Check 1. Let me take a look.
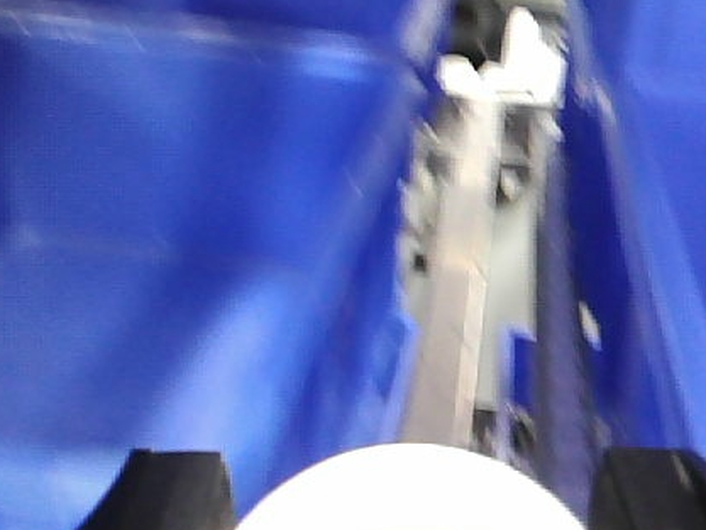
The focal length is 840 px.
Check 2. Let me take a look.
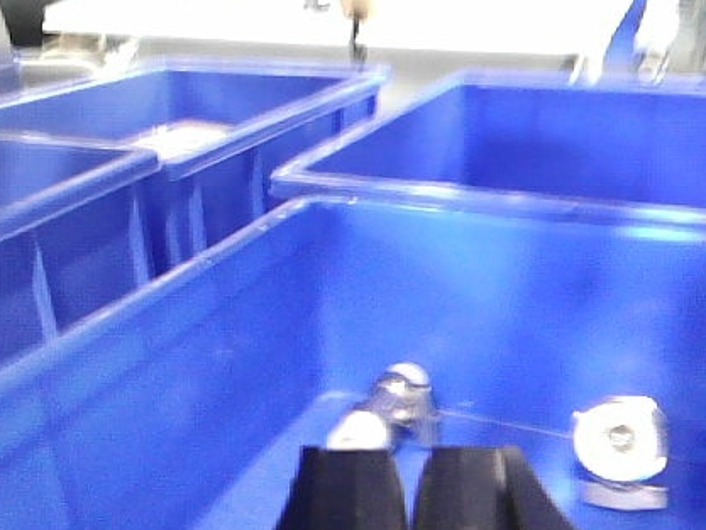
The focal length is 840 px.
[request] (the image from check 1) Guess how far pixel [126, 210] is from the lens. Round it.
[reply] About 65 cm.
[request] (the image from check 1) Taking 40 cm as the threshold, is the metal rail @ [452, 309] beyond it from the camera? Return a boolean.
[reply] True
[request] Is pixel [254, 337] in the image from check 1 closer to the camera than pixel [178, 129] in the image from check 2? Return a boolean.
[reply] True
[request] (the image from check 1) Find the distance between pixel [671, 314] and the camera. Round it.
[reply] About 31 cm.
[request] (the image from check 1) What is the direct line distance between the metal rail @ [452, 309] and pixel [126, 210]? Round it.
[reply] About 26 cm.
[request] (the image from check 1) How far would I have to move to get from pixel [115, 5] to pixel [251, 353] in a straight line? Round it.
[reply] About 46 cm.
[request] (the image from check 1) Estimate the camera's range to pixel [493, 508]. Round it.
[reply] About 10 cm.
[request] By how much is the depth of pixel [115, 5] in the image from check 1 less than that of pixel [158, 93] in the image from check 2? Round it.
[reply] 21 cm.
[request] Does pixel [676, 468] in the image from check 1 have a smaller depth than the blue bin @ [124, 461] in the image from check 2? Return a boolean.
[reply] True
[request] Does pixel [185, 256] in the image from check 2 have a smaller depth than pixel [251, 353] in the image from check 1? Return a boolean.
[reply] False
